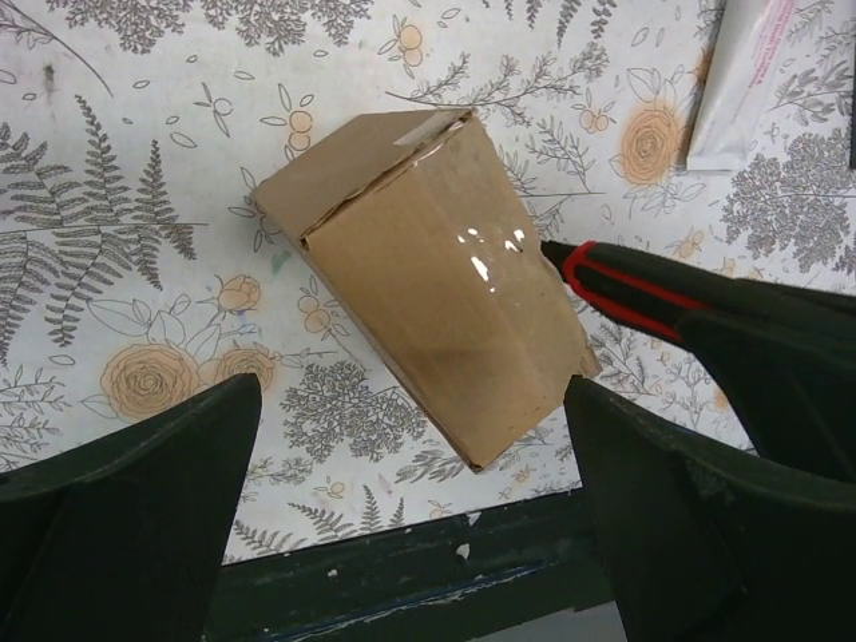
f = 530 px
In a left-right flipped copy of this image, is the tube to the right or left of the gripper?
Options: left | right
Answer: left
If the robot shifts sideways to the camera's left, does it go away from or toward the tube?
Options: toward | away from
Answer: away from
